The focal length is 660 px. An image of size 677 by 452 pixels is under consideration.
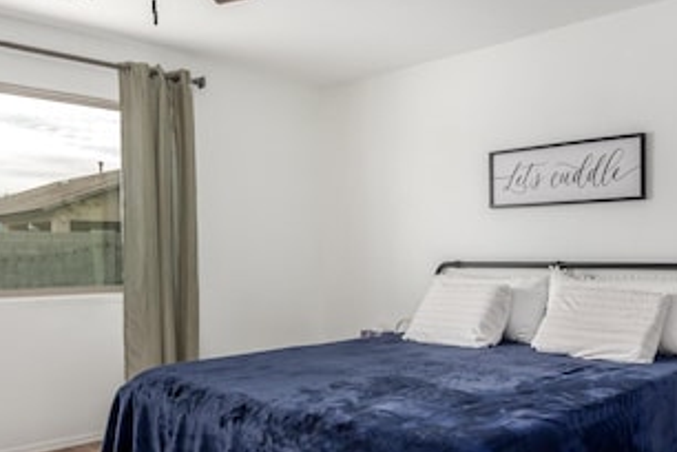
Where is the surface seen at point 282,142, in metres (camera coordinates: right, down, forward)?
(-0.40, -0.64, 5.34)

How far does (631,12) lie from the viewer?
348 cm

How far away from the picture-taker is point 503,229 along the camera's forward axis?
4.11 meters

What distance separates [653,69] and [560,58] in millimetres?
603

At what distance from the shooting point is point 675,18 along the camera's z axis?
10.8 ft

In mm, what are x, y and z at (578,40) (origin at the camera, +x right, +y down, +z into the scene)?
(1416, -1082, 3727)

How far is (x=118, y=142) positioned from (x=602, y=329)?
335cm

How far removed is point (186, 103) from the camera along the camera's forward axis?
4.65 metres

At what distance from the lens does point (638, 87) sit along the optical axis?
344 centimetres

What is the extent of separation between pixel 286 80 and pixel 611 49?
2.65 metres

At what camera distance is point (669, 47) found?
10.8 ft

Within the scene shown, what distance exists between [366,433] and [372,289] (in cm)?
317

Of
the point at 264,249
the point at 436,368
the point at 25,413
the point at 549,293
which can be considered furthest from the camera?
the point at 264,249

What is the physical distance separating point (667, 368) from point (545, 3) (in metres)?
2.04

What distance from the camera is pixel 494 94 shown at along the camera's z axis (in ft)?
13.8

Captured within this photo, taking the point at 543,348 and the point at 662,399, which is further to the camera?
the point at 543,348

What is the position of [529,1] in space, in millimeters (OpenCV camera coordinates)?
(1043, -1208, 3476)

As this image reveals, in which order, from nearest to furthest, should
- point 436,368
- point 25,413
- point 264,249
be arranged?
point 436,368 < point 25,413 < point 264,249

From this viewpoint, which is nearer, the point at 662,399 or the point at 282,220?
the point at 662,399

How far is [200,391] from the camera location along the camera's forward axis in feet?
8.39

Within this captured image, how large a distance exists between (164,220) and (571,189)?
102 inches

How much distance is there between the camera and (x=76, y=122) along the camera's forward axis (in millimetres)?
4576

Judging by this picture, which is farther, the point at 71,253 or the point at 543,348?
the point at 71,253
